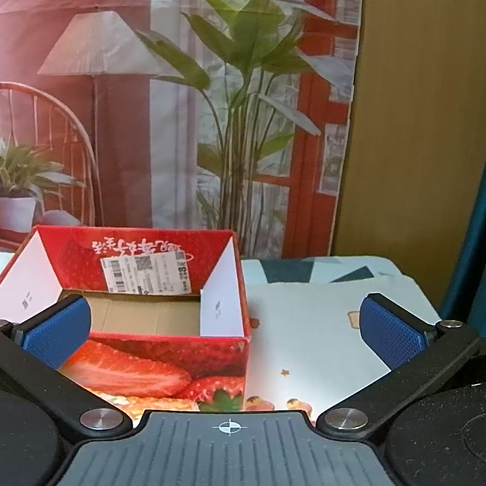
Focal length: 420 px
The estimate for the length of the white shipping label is 13 centimetres.
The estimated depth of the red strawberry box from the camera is 40 centimetres.
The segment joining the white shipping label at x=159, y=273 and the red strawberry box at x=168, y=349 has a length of 23 centimetres.
